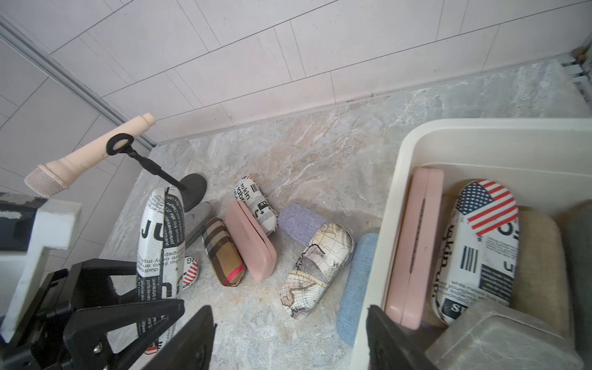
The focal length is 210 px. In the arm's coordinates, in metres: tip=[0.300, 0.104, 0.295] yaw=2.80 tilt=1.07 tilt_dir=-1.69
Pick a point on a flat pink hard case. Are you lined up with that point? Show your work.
Flat pink hard case: at (413, 244)
Spot straight below the gripper: (353, 331)
Offset right in the image: about 0.083 m
Offset up in the image: about 0.068 m
Image right, in the arm's axes = (cos(yaw), sin(yaw)) = (cos(2.80), sin(2.80)) = (-0.942, 0.335)
Image up, in the arm's axes = (-sin(yaw), cos(yaw)) = (-0.335, -0.942)
Move = offset right * image right + offset up * image up = 0.083 * (-0.942, 0.335) + 0.068 * (-0.335, -0.942) = (-0.101, -0.036) m
Target = tip + move = (0.300, 0.104) + (-0.101, -0.036) = (0.199, 0.068) m
Distance to move = sqrt((-0.101)^2 + (-0.036)^2) = 0.107 m
Lined up (within 0.02 m)? 0.107 >= 0.02, so no
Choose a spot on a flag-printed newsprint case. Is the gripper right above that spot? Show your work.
Flag-printed newsprint case: at (480, 250)
Spot straight below the gripper: (353, 331)
Offset right in the image: about 0.151 m
Offset up in the image: about 0.066 m
Image right, in the arm's axes = (cos(yaw), sin(yaw)) = (cos(2.80), sin(2.80)) = (-0.942, 0.335)
Image up, in the arm's axes = (-sin(yaw), cos(yaw)) = (-0.335, -0.942)
Move = offset right * image right + offset up * image up = 0.151 * (-0.942, 0.335) + 0.066 * (-0.335, -0.942) = (-0.164, -0.012) m
Target = tip + move = (0.300, 0.104) + (-0.164, -0.012) = (0.136, 0.092) m
Distance to move = sqrt((-0.164)^2 + (-0.012)^2) = 0.164 m
Lined up (within 0.02 m)? 0.164 >= 0.02, so no
